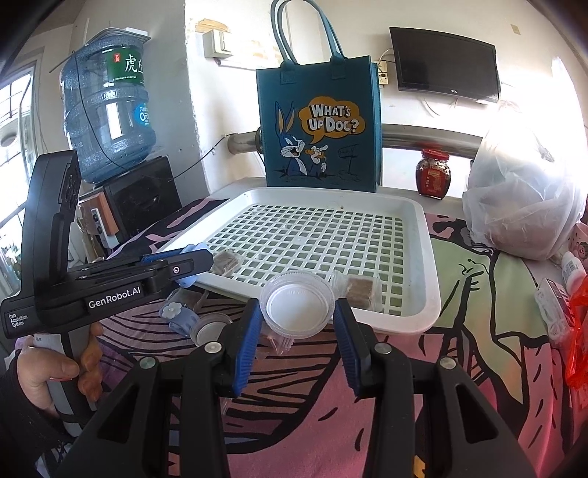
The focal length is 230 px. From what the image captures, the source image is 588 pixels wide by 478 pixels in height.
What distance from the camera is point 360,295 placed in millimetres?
177

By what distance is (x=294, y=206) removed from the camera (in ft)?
1.266

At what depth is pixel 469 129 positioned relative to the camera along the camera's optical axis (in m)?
0.999

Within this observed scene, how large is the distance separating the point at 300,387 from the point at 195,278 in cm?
12.4

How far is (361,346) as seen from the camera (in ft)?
0.255

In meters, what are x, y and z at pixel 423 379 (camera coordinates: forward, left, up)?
(0.062, -0.046, -0.048)

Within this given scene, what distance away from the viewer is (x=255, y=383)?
5.77 inches

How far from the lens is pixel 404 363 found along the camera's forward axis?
6.5cm

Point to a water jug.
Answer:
(107,110)

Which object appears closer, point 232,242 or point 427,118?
point 232,242

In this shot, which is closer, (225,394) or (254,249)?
(225,394)

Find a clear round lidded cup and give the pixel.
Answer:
(298, 308)

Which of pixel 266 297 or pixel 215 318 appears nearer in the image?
pixel 266 297

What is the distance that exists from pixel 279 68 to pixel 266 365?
526 mm

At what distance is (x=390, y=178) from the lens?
148.7 cm

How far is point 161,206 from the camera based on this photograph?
51.8 centimetres

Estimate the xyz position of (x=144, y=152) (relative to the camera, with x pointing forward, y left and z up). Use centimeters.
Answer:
(45.2, 39.2, 24.5)

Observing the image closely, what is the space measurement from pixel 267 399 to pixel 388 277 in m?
0.162

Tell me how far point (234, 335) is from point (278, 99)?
487 millimetres
